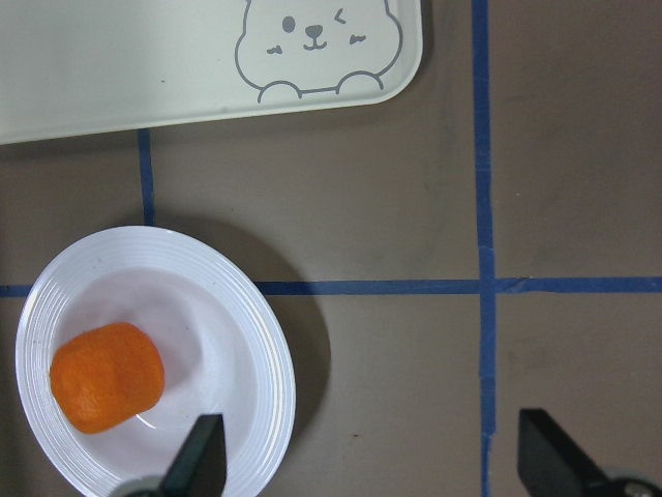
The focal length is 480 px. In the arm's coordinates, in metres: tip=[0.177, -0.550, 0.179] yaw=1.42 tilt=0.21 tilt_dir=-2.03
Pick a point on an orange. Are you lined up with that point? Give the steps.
Orange: at (107, 373)
Spot straight below the gripper: (402, 318)
Offset right in the picture ≈ -0.191 m
Offset up in the picture ≈ -0.029 m
Picture right, in the arm's axes = (cos(yaw), sin(yaw)) = (cos(1.42), sin(1.42)) = (0.150, 0.989)
Picture up, in the arm's axes = (-sin(yaw), cos(yaw)) = (-0.989, 0.150)
Move = offset right × picture right + offset up × picture up = -0.191 × (0.150, 0.989) + (-0.029) × (-0.989, 0.150) = (0.000, -0.193) m
New position = tip + move = (0.177, -0.550) + (0.000, -0.193) = (0.177, -0.743) m
Distance to move = √(0.000² + (-0.193)²) = 0.193 m
Lined up (within 0.02 m)? 0.193 ≥ 0.02, so no
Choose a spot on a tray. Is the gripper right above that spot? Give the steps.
Tray: at (90, 66)
Spot straight below the gripper: (402, 318)
Offset right in the picture ≈ -0.228 m
Offset up in the picture ≈ 0.187 m
Picture right, in the arm's axes = (cos(yaw), sin(yaw)) = (cos(1.42), sin(1.42)) = (0.150, 0.989)
Picture up, in the arm's axes = (-sin(yaw), cos(yaw)) = (-0.989, 0.150)
Move = offset right × picture right + offset up × picture up = -0.228 × (0.150, 0.989) + 0.187 × (-0.989, 0.150) = (-0.219, -0.197) m
New position = tip + move = (0.177, -0.550) + (-0.219, -0.197) = (-0.042, -0.747) m
Distance to move = √((-0.219)² + (-0.197)²) = 0.295 m
Lined up (within 0.02 m)? 0.295 ≥ 0.02, so no
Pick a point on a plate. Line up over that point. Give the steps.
Plate: at (155, 279)
Spot straight below the gripper: (402, 318)
Offset right in the picture ≈ -0.175 m
Offset up in the picture ≈ 0.030 m
Picture right, in the arm's axes = (cos(yaw), sin(yaw)) = (cos(1.42), sin(1.42)) = (0.150, 0.989)
Picture up, in the arm's axes = (-sin(yaw), cos(yaw)) = (-0.989, 0.150)
Move = offset right × picture right + offset up × picture up = -0.175 × (0.150, 0.989) + 0.030 × (-0.989, 0.150) = (-0.056, -0.169) m
New position = tip + move = (0.177, -0.550) + (-0.056, -0.169) = (0.121, -0.719) m
Distance to move = √((-0.056)² + (-0.169)²) = 0.178 m
Already lined up (within 0.02 m)? 0.178 ≥ 0.02, so no
